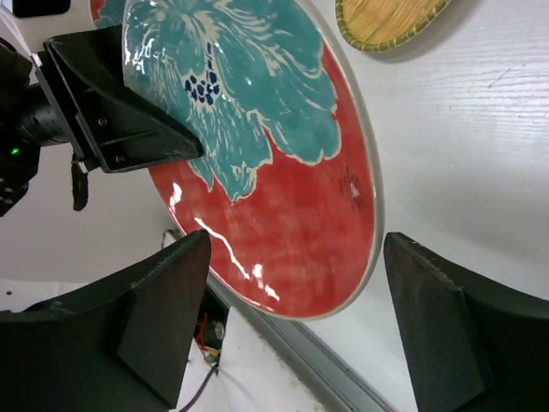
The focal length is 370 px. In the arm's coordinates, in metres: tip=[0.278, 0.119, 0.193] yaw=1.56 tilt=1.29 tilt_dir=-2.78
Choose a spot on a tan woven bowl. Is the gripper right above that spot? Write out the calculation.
Tan woven bowl: pixel (387, 1)
Where the gripper would land: (346, 241)
Error right in the image ≈ -0.076 m, after correcting for the viewing angle (in raw pixels, the point is right of the landing spot)
Error up in the image ≈ 0.259 m
Image right, in the arm's axes = (cos(yaw), sin(yaw)) = (cos(1.56), sin(1.56)) = (0.011, 1.000)
Image up, in the arm's axes = (-sin(yaw), cos(yaw)) = (-1.000, 0.011)
Move = error right × image right + error up × image up = -0.076 × (0.011, 1.000) + 0.259 × (-1.000, 0.011) = (-0.260, -0.073) m
Target = tip + move = (0.278, 0.119) + (-0.260, -0.073) = (0.018, 0.046) m
Distance to move = √((-0.260)² + (-0.073)²) = 0.270 m
Lined up (within 0.02 m)? 0.270 ≥ 0.02, so no
